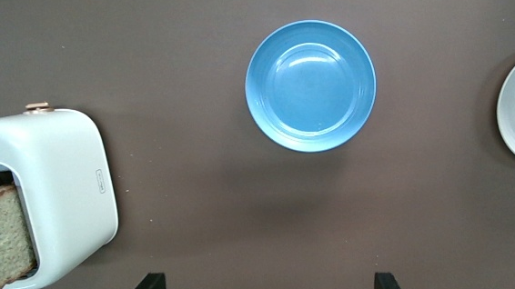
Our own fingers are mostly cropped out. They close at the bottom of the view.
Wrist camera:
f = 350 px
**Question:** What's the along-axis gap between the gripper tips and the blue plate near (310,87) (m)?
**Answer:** 0.40 m

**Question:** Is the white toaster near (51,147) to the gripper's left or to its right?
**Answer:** Left

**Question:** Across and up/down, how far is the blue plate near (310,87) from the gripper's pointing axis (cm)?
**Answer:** Right: 4 cm and up: 12 cm

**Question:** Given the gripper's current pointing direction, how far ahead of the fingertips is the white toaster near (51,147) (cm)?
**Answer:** 29 cm

